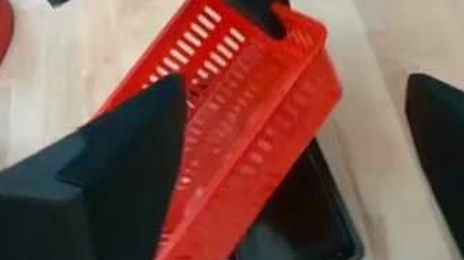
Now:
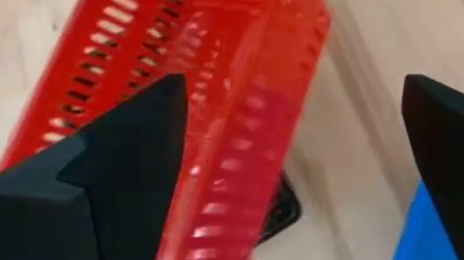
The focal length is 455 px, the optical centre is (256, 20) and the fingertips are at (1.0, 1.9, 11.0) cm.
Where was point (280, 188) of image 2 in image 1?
[340, 234]
